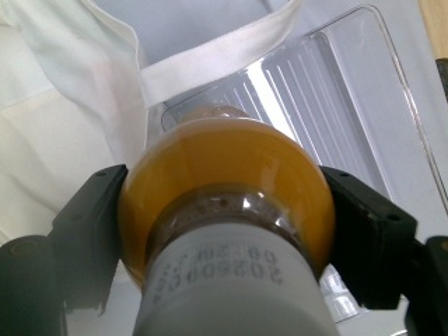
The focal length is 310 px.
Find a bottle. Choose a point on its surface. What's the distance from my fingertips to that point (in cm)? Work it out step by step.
Where the fingertips would meet: pixel (215, 185), depth: about 11.2 cm
Bottle: pixel (226, 210), depth: about 6.8 cm
Forward = object depth - fingertip depth = 6.8 - 11.2 = -4.4 cm
Right of the fingertips: about -0.1 cm
Down from the fingertips: about 0.3 cm
Total distance = sqrt(forward^2 + right^2 + down^2) = sqrt((-4.4)^2 + (-0.1)^2 + 0.3^2) = 4.4 cm
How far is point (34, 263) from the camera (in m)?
0.06
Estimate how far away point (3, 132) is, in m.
0.29
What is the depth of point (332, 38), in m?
0.27
